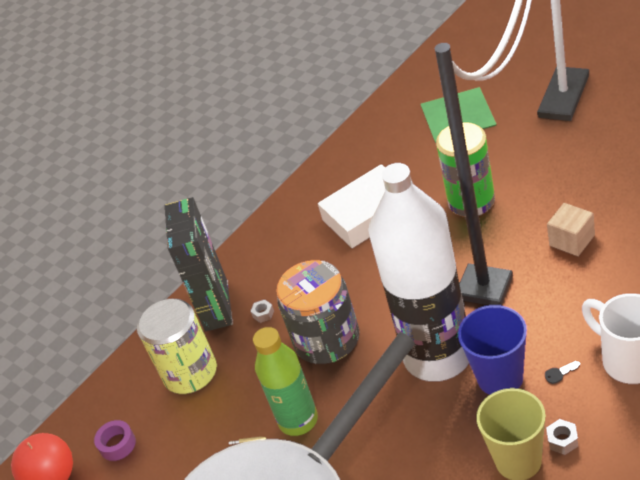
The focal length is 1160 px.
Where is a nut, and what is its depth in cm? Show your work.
Location: (559, 430)
Edge pixels: (559, 420), (565, 454)
Size in pixels = √((565 − 559)² + (454 − 420)²) = 35 px
Actual size ≈ 4.0 cm
Depth = focal length × actual size / size in pixels = 1160 × 4.0 / 35 = 132.6 cm
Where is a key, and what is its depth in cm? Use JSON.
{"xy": [559, 373], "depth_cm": 139.4}
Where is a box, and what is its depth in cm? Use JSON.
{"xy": [354, 207], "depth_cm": 162.5}
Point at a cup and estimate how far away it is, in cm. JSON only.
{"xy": [495, 339], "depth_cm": 140.7}
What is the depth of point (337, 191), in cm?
165.5
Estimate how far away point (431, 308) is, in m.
1.335
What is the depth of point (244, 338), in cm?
154.7
